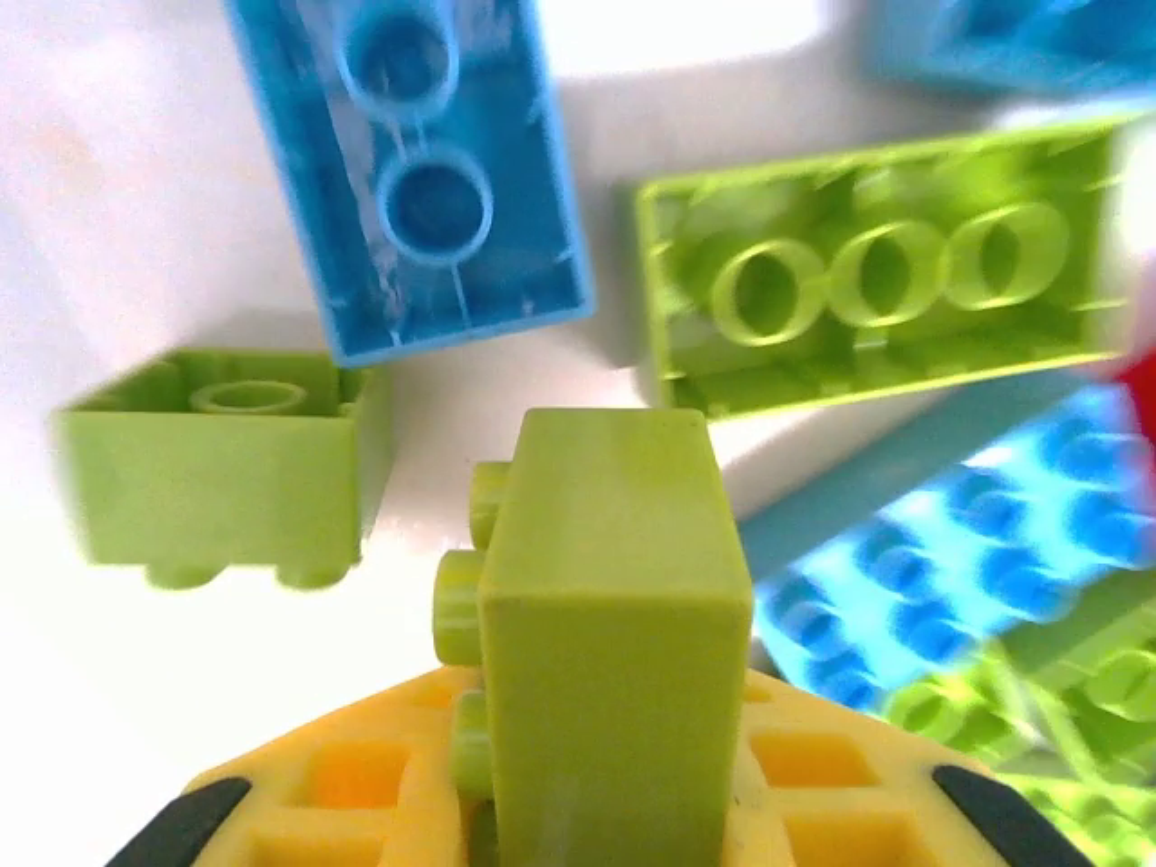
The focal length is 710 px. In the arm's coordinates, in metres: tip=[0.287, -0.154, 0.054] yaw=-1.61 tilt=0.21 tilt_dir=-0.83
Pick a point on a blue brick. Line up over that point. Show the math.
Blue brick: pixel (410, 109)
Spot straight below the gripper: (562, 576)
Offset right in the image ~ -0.017 m
Offset up in the image ~ 0.072 m
Image right, in the arm's axes = (cos(yaw), sin(yaw)) = (cos(-1.61), sin(-1.61)) = (-0.039, -0.999)
Image up, in the arm's axes = (-sin(yaw), cos(yaw)) = (0.999, -0.039)
Move = offset right * image right + offset up * image up = -0.017 * (-0.039, -0.999) + 0.072 * (0.999, -0.039) = (0.073, 0.014) m
Target = tip + move = (0.287, -0.154) + (0.073, 0.014) = (0.360, -0.140) m
Length of the move = sqrt(0.073**2 + 0.014**2) = 0.074 m
Lined up before moving (within 0.02 m)? 0.074 >= 0.02, so no
